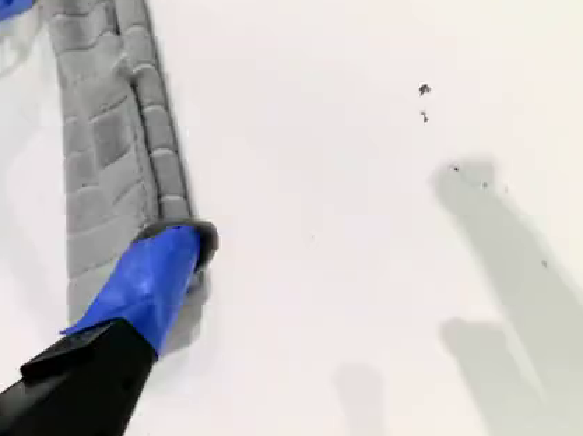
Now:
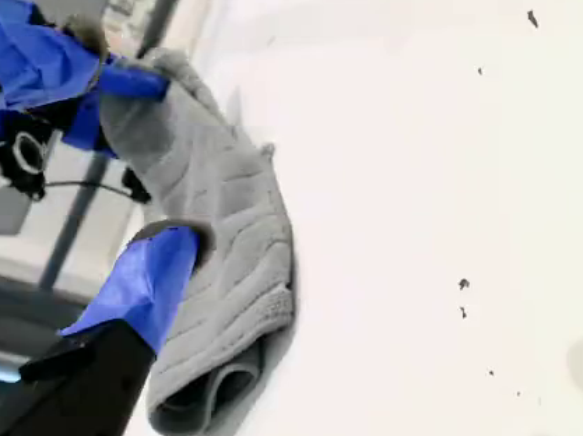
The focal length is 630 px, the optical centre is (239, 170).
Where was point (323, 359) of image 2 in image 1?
[276, 175]
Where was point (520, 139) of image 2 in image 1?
out of view
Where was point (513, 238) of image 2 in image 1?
[484, 50]
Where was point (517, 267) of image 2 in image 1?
[489, 79]
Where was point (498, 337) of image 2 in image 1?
[470, 146]
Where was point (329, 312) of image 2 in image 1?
[276, 129]
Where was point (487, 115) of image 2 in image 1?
out of view
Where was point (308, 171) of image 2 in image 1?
out of view
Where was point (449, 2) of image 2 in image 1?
out of view
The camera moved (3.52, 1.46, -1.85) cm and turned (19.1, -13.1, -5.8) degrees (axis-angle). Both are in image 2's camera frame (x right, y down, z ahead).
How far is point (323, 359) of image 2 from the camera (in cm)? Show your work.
Match in image 1: (276, 175)
Lens distortion: small
With the camera's turn undone = (276, 175) rotated by (-19.1, 13.1, 5.8) degrees = (421, 412)
Shift in x = 421 - 323 = 98 px
Pixels from centre = 421 - 239 = 182 px
Depth = (focal length × move right - pixels from centre × move ahead) / shift = (630 × 3.52 - 182 × (-1.85)) / 98 = (2217.6 - (-336.7)) / 98 = 2554.3 / 98 = 26.1 cm
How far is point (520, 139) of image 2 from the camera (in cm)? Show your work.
Match in image 1: out of view, so can't triangulate
Estimated depth ≈ 20.3 cm
